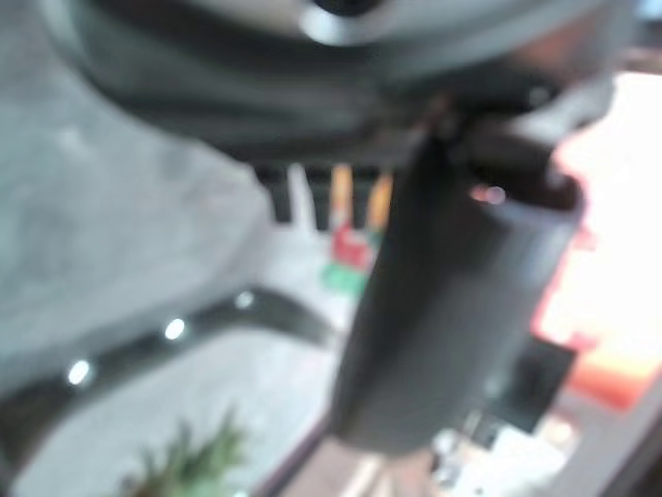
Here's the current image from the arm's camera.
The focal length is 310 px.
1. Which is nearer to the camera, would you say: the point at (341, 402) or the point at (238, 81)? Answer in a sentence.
Of the two, the point at (341, 402) and the point at (238, 81), the one nearest the camera is the point at (238, 81).
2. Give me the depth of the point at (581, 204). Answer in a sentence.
The point at (581, 204) has a depth from the camera of 4.2 centimeters.
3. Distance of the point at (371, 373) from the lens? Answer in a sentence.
The range from the camera to the point at (371, 373) is 6.1 centimeters.
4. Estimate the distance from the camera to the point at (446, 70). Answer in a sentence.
The depth of the point at (446, 70) is 4.1 centimeters.
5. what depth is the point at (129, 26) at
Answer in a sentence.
Relative to the camera, the point at (129, 26) sits at a depth of 3.8 centimeters.
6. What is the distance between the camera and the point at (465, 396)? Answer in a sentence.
The picture puts the point at (465, 396) at a depth of 5.6 centimeters.
